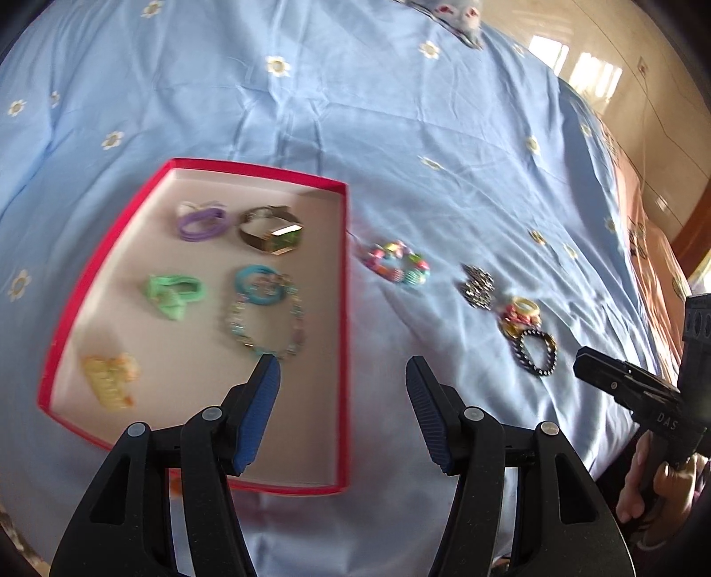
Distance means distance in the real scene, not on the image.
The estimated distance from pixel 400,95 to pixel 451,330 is 46.4 centimeters.
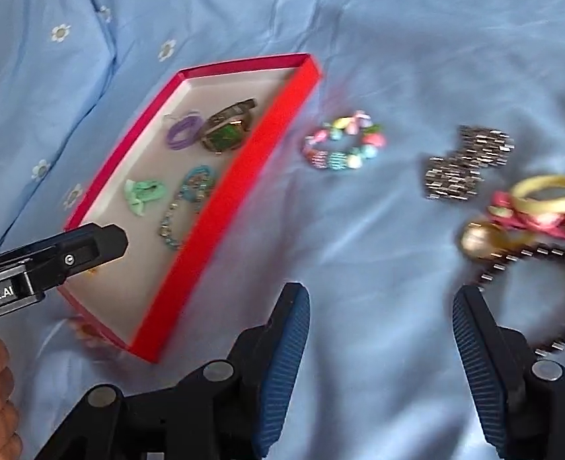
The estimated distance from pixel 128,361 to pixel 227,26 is 50.9 centimeters.
